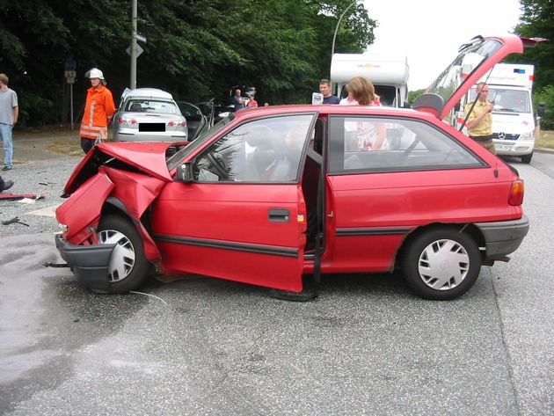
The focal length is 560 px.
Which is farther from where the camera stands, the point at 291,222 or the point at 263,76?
the point at 263,76

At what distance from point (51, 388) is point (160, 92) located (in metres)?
14.2

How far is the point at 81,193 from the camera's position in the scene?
4633mm

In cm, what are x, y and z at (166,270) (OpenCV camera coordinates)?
(-92, 52, 471)

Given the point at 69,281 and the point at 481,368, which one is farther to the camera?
the point at 69,281

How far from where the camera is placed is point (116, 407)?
3041 millimetres

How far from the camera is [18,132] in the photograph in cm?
2006

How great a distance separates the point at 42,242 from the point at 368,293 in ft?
11.7

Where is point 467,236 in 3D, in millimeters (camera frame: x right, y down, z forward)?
(1564, 231, 4629)

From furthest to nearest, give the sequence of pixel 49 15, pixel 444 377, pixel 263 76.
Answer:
1. pixel 263 76
2. pixel 49 15
3. pixel 444 377

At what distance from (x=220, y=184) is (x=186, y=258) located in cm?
66

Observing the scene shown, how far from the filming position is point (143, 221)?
184 inches

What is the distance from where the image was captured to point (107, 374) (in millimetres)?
3400

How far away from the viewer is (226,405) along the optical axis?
3.08 m

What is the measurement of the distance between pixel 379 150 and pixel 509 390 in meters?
2.13

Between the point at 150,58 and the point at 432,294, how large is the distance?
71.4ft

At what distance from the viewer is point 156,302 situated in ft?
14.9

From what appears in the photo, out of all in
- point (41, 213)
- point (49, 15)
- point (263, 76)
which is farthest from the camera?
point (263, 76)

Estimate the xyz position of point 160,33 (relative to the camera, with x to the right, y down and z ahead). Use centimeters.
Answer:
(-469, -701, 2270)

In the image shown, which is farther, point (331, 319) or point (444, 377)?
point (331, 319)

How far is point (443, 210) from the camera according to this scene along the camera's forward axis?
4551mm

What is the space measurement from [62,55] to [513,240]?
2119cm

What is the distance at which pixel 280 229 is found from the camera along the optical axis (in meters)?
4.32
